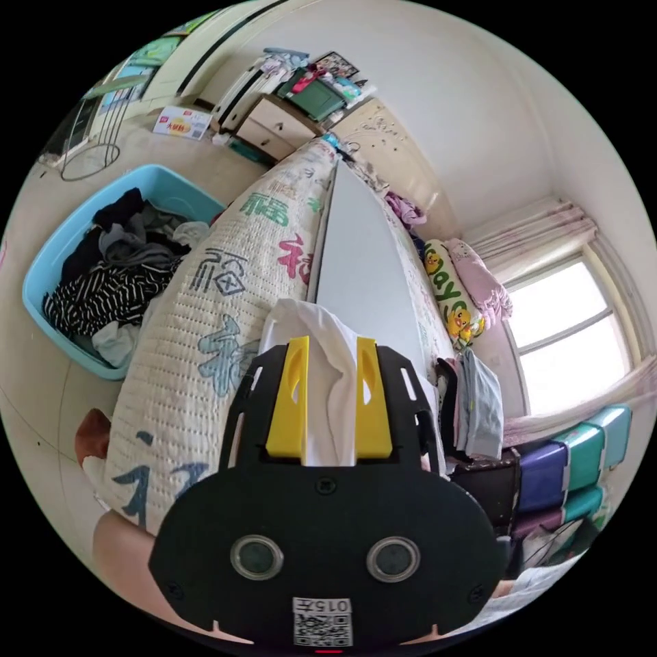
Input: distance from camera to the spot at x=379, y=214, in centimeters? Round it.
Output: 114
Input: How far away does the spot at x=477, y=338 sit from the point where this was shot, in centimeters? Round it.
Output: 192
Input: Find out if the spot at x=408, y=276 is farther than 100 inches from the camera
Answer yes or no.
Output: no
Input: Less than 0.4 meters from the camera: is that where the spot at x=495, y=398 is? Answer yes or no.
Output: no
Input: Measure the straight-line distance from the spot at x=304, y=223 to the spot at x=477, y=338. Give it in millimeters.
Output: 2367
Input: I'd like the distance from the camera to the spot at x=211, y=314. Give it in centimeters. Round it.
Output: 21
